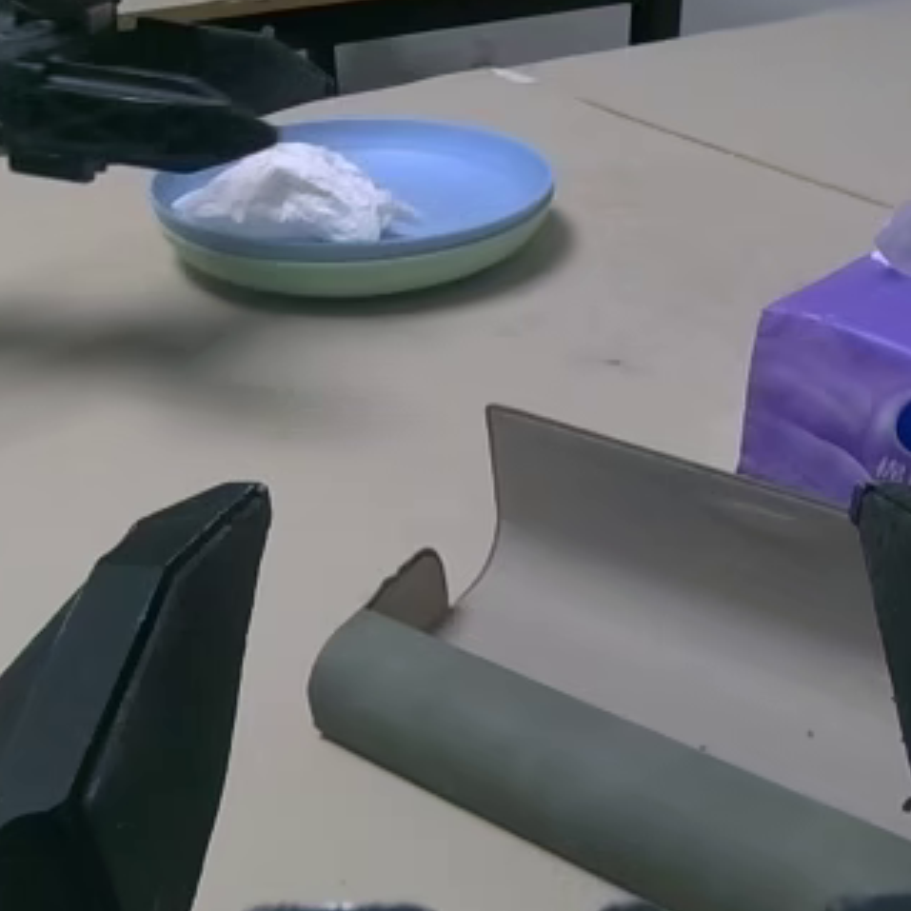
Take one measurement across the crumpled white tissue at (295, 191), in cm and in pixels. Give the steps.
Actual size: about 8.7 cm
Edge pixels: (202, 186), (393, 197)
Size in pixels = sqrt((393 - 202)^2 + (197 - 186)^2) = 191 px
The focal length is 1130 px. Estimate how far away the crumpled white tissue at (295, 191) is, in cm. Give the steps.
Depth = focal length * actual size / size in pixels = 1130 * 8.7 / 191 = 51.5 cm
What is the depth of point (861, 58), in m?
0.899
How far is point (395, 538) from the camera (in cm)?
34.2
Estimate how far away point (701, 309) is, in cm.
48.5
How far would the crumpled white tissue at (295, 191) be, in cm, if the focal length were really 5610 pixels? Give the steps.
Depth = focal length * actual size / size in pixels = 5610 * 8.7 / 191 = 255.5 cm
